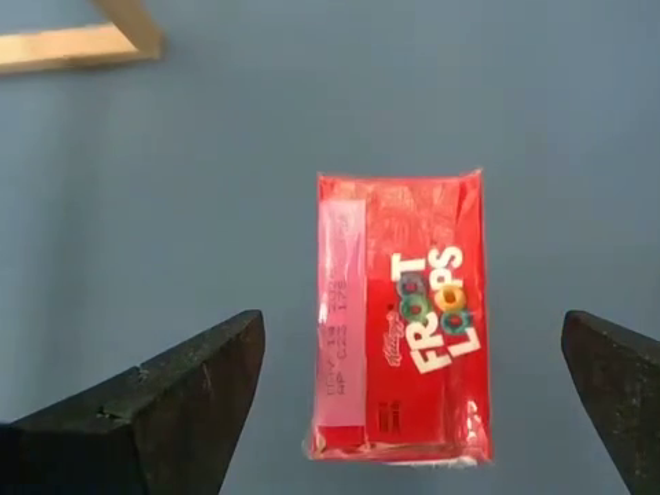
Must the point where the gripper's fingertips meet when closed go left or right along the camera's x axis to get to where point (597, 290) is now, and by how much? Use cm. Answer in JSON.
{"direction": "right", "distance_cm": 11.0}

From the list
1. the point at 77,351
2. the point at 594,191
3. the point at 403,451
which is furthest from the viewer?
the point at 77,351

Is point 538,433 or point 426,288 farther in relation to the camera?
point 538,433

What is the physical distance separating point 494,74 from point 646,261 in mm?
128

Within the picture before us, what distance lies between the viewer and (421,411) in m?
0.099

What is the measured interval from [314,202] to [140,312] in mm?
111

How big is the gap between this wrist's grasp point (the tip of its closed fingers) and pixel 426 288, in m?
0.011

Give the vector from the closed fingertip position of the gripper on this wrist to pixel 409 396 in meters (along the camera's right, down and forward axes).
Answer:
(-0.003, 0.014, -0.008)

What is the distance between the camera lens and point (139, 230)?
0.262 m

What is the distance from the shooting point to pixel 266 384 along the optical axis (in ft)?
0.747

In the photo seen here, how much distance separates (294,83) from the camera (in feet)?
0.866

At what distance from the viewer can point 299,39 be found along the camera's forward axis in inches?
10.61

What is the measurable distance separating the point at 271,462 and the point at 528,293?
0.151 meters

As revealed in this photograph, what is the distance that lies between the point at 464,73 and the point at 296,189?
11.5cm

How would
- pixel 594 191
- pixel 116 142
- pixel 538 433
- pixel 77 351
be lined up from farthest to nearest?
pixel 116 142 > pixel 77 351 > pixel 594 191 > pixel 538 433

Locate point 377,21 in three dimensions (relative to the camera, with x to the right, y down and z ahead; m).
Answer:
(0.028, -0.134, 0.262)

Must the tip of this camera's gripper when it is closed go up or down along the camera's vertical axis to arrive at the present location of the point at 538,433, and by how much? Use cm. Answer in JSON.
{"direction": "down", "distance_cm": 6.6}

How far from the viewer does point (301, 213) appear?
246mm

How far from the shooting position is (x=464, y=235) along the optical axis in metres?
0.106

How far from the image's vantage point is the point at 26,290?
0.267 metres

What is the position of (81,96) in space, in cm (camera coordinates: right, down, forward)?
(-15.1, -9.2, 28.8)

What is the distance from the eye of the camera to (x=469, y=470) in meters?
0.198

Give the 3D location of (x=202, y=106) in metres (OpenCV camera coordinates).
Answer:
(-0.074, -0.083, 0.272)

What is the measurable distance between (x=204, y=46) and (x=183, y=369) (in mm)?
255

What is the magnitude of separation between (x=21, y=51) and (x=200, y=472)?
31.1 cm

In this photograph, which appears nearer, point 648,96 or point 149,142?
point 648,96

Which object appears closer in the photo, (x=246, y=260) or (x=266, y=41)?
(x=246, y=260)
